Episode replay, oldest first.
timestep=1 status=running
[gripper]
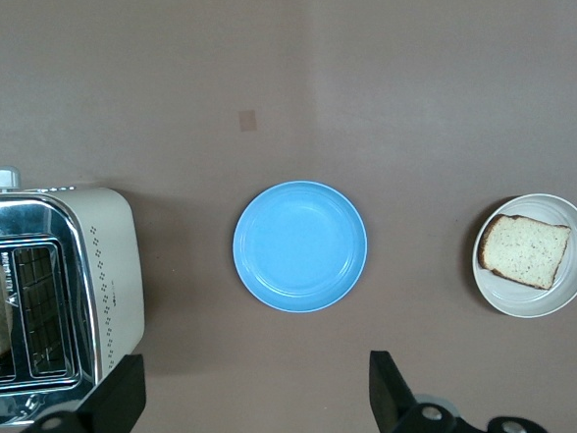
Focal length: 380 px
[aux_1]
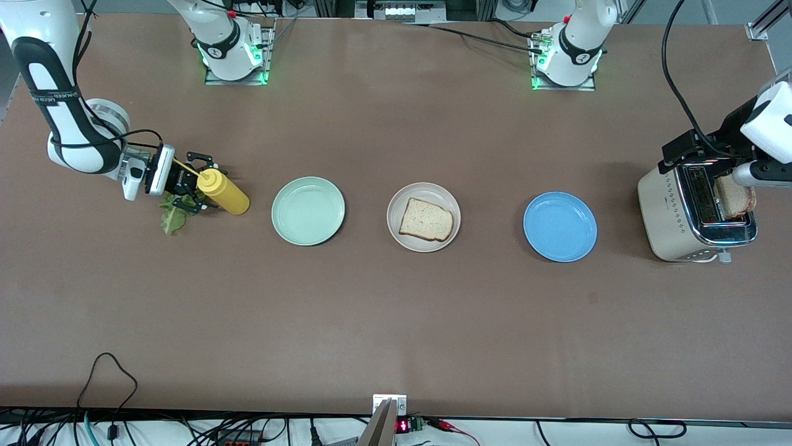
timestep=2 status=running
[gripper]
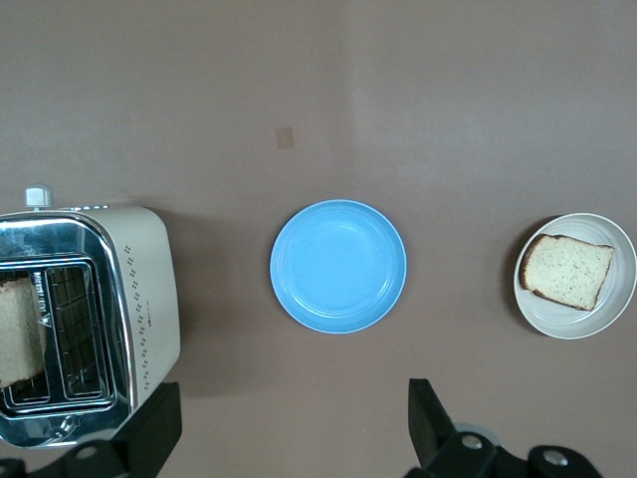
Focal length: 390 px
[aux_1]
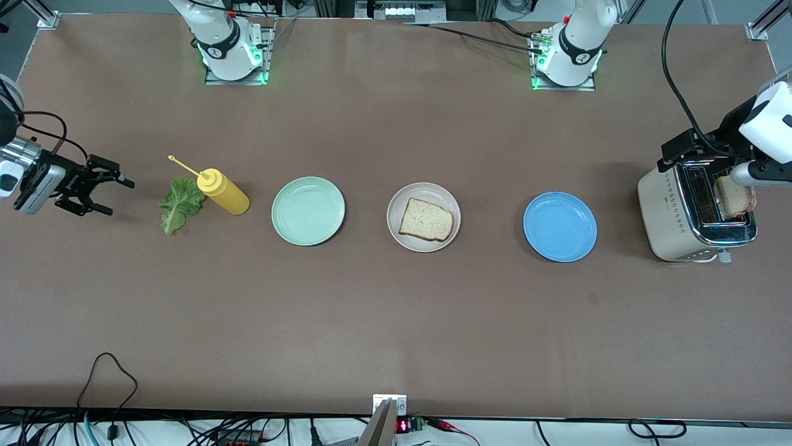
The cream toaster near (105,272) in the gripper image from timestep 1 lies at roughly 43 centimetres from the camera.
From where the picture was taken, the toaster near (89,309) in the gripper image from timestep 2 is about 39 centimetres away.
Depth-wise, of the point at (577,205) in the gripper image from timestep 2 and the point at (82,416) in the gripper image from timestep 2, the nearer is the point at (82,416) in the gripper image from timestep 2.
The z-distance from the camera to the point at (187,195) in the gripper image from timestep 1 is 56 centimetres.
